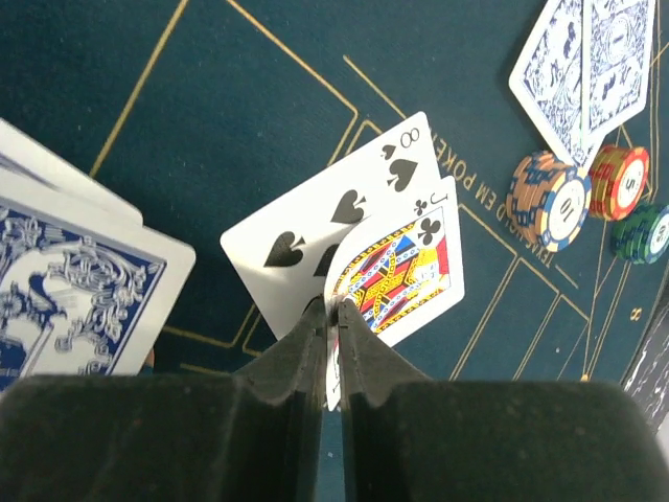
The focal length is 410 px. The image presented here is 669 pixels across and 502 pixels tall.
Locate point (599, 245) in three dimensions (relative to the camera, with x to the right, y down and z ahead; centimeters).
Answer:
(17.1, -0.6, 26.3)

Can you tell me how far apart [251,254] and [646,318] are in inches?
14.74

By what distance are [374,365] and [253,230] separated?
0.201 feet

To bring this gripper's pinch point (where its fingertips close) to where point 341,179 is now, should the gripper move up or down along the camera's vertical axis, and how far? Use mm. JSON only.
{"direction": "up", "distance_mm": 45}

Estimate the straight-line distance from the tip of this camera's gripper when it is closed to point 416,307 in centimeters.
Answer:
4.8

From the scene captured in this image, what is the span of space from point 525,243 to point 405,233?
0.293ft

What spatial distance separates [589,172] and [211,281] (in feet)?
0.68

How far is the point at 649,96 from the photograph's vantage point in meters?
0.24

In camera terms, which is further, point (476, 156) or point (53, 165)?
point (476, 156)

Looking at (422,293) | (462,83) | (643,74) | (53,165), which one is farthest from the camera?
(643,74)

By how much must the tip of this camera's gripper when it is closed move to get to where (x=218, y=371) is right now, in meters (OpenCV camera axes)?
(-0.037, 0.019, -0.012)

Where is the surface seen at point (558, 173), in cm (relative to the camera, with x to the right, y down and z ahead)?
(9.9, -3.6, 18.0)

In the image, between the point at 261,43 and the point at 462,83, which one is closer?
the point at 261,43

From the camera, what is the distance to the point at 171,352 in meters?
0.12

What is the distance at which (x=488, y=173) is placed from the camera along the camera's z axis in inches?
7.12

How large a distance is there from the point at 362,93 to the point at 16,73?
9.2cm

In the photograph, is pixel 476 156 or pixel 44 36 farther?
pixel 476 156

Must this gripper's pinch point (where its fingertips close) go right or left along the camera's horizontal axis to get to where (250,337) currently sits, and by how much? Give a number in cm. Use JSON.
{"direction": "left", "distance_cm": 2.7}

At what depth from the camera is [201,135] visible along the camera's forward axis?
0.11 meters

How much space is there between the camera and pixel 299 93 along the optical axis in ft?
0.40

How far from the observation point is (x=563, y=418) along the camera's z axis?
32mm

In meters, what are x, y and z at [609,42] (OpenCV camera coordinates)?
(0.132, -0.102, 0.195)

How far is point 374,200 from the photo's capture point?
0.490ft

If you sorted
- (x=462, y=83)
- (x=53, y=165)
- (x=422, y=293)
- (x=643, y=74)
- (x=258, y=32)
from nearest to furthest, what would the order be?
1. (x=53, y=165)
2. (x=258, y=32)
3. (x=462, y=83)
4. (x=422, y=293)
5. (x=643, y=74)

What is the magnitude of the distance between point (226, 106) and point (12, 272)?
2.54 inches

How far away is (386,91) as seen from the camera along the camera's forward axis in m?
0.14

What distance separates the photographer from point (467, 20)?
0.487 ft
